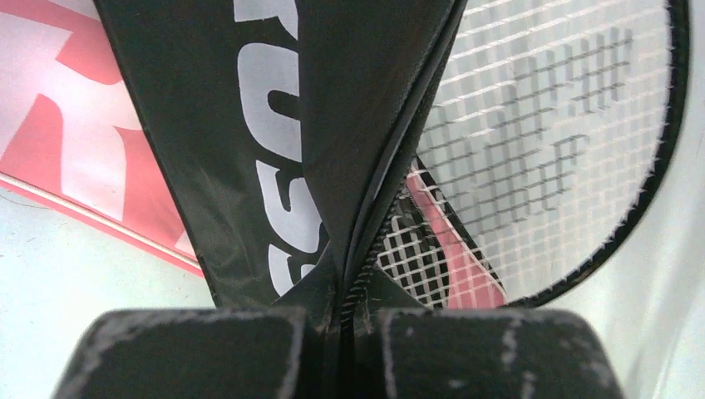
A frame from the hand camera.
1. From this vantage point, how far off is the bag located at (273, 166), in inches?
8.2
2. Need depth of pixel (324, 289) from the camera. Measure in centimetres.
8.9
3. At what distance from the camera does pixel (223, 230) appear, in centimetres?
21.9
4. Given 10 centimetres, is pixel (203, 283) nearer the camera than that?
no
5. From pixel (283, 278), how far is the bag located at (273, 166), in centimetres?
7.3
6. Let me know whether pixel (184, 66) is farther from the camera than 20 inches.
no
